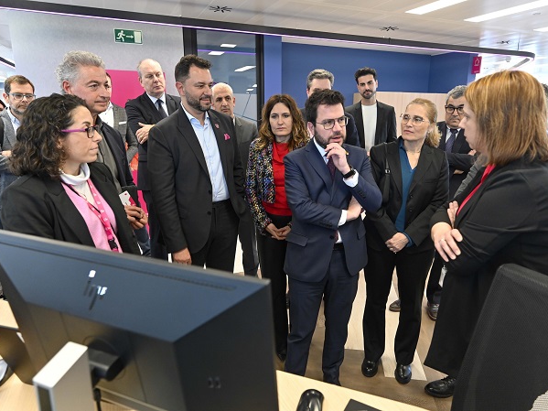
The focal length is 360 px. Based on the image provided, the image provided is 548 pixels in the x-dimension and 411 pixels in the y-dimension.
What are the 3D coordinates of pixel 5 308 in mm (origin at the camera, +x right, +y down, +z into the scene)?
(-1115, 425, 1541)

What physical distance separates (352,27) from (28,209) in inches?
265

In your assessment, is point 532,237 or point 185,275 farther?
point 532,237

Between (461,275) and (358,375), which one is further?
(358,375)

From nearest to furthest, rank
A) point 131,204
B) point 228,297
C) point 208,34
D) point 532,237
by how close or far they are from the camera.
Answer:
point 228,297 → point 532,237 → point 131,204 → point 208,34

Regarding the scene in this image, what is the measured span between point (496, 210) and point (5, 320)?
1.87 meters

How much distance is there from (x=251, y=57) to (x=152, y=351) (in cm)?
725

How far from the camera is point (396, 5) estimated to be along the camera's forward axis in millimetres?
5302

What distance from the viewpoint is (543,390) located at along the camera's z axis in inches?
30.3

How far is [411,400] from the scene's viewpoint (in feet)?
6.60

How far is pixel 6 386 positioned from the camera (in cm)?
107

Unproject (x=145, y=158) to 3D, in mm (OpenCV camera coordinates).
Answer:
(-855, -310, 2443)

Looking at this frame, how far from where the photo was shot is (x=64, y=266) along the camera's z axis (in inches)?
27.1

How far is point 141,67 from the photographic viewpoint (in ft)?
10.4

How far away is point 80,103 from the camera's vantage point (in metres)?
1.49

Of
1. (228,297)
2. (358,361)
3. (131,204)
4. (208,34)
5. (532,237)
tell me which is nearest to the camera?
(228,297)

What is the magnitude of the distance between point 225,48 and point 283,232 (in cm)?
576

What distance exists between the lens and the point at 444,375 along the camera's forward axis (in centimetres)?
219

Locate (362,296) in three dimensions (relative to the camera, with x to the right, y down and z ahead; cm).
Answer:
(79, 81, 323)

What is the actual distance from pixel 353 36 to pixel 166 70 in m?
3.54

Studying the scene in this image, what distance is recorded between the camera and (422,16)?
5.96 metres

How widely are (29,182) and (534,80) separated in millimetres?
1787

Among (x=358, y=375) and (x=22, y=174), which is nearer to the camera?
(x=22, y=174)
